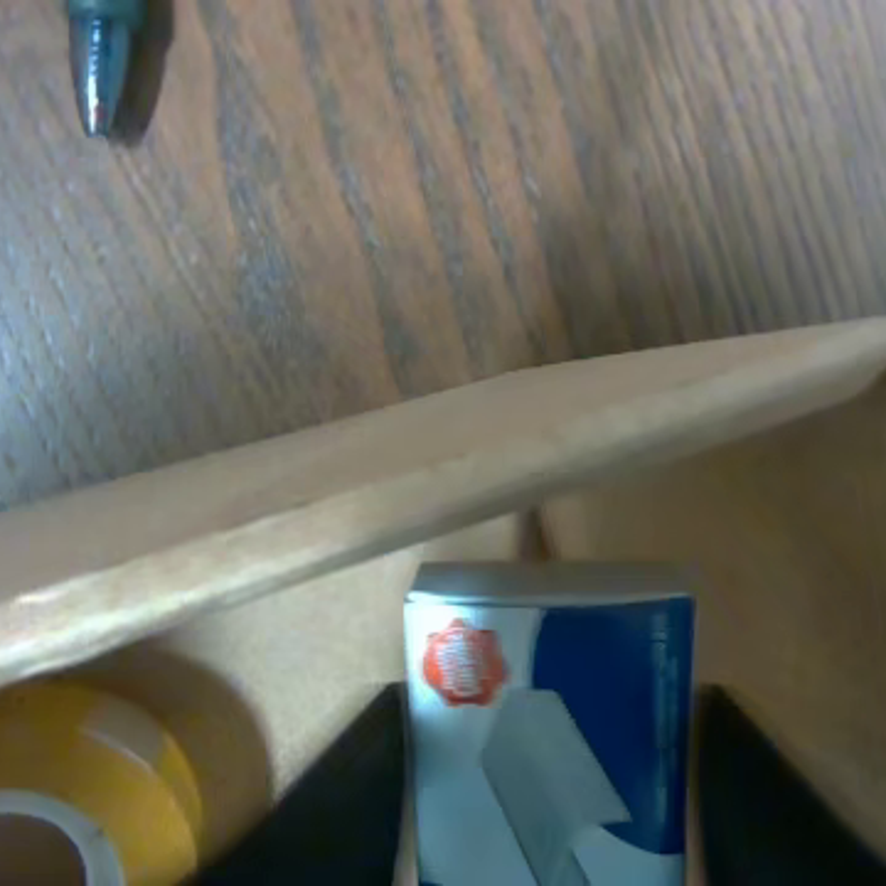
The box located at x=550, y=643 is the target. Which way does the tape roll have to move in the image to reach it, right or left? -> right
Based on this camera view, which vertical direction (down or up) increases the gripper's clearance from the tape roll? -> up
